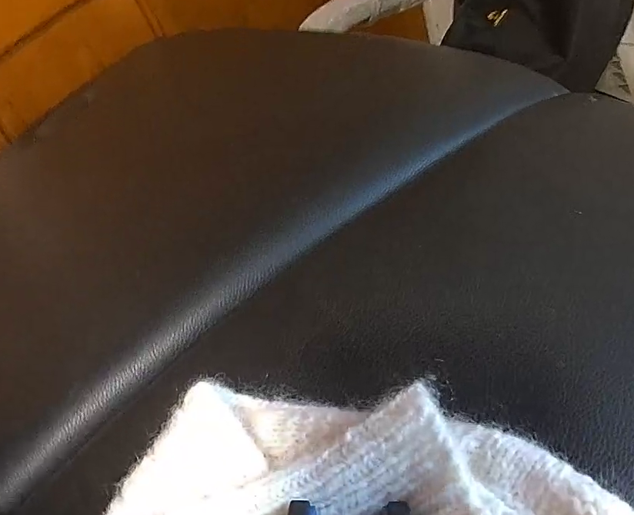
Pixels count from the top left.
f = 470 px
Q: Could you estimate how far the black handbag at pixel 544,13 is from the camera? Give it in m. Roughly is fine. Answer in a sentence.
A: The distance between the camera and the black handbag at pixel 544,13 comes out to 0.50 meters.
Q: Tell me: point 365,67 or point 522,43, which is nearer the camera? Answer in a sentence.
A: Point 365,67 and point 522,43 differ in depth, and the closer of them is point 365,67.
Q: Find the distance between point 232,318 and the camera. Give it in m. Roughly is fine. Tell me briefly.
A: Point 232,318 sits 0.20 meters from the camera.
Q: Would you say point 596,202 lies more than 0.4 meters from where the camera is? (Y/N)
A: N
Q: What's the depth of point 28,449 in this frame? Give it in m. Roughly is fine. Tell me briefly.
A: The range from the camera to point 28,449 is 0.18 meters.
